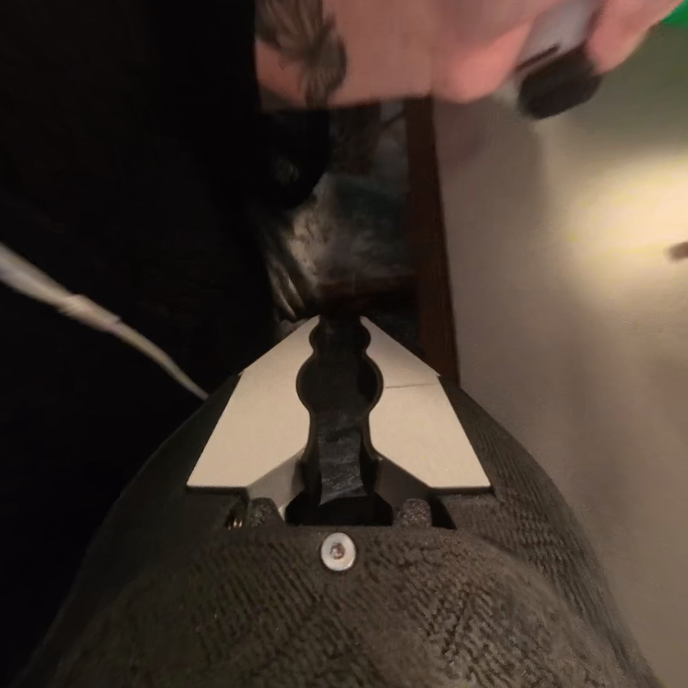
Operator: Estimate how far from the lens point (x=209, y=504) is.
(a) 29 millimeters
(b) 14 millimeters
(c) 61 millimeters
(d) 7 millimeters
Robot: c
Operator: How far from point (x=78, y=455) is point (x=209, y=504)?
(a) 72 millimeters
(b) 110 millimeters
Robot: a
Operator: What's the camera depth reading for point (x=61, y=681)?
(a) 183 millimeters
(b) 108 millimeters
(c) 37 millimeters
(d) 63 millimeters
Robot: c
